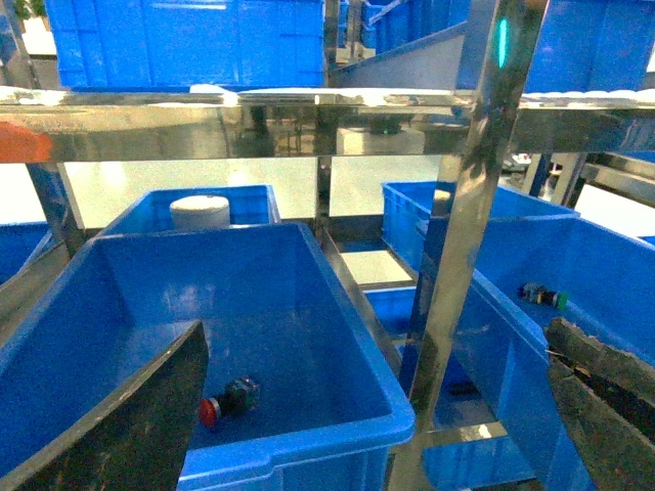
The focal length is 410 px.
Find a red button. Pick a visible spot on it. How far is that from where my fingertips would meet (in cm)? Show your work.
Where the fingertips would meet: at (374, 349), depth ≈ 10.0 cm
Red button: at (227, 400), depth ≈ 54.6 cm
Ahead = object depth − fingertip depth = 54.6 − 10.0 = 44.6 cm
Right of the fingertips ≈ -15.6 cm
Down from the fingertips ≈ 16.9 cm
Total distance = √(ahead² + right² + down²) = √(44.6² + (-15.6)² + 16.9²) = 50.2 cm
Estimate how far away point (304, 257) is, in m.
0.672
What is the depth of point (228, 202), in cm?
103.5
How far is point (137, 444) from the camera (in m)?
0.072
